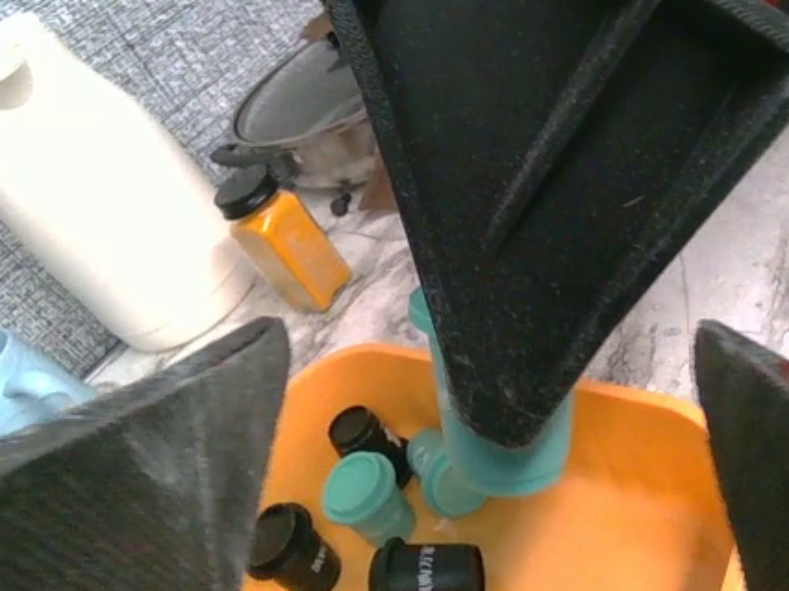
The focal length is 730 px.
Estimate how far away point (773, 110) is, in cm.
9.7
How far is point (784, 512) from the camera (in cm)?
10.1
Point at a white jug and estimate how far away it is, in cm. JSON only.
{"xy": [91, 184], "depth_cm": 49.7}
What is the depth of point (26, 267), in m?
0.611
